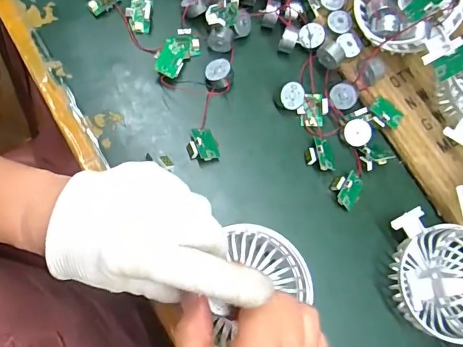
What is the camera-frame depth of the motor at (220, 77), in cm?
37.5
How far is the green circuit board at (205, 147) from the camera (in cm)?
36.0
